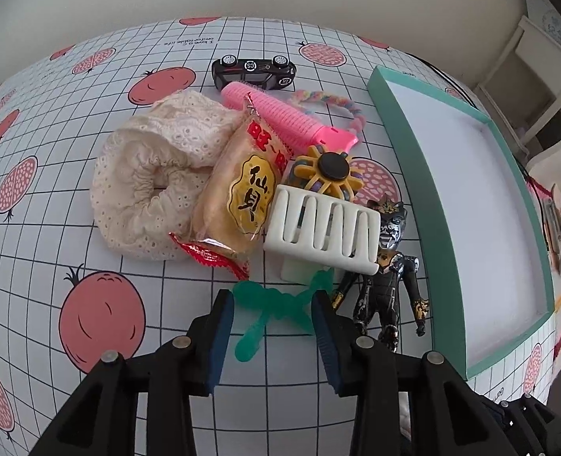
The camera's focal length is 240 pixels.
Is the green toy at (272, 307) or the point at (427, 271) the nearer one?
The green toy at (272, 307) is nearer the lens.
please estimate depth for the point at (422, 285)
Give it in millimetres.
150 mm from the camera.
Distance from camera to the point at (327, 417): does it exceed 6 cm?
Yes.
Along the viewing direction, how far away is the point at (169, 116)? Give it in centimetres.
It's 10.8 cm away.
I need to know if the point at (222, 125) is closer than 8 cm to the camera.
No.
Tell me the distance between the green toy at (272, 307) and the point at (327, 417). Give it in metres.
roughly 0.076 m
